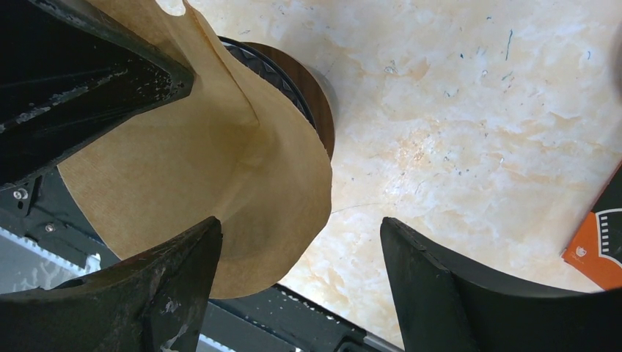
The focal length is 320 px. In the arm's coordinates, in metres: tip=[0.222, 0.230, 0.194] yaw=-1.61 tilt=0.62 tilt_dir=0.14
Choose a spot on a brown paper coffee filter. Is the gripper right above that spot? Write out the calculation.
Brown paper coffee filter: at (218, 155)
Spot straight below the gripper: (302, 221)
Error right in the picture ~ -0.042 m
Error up in the picture ~ 0.028 m
Picture right, in the arm's axes = (cos(yaw), sin(yaw)) = (cos(-1.61), sin(-1.61)) = (-0.039, -0.999)
Picture up, in the arm's axes = (-sin(yaw), cos(yaw)) = (0.999, -0.039)
Move = error right * picture right + error up * picture up = -0.042 * (-0.039, -0.999) + 0.028 * (0.999, -0.039) = (0.030, 0.041) m
Goal = tip + move = (0.222, 0.230) + (0.030, 0.041) = (0.252, 0.271) m
Distance to move = sqrt(0.030**2 + 0.041**2) = 0.051 m
Lined up (within 0.02 m)? 0.051 >= 0.02, so no
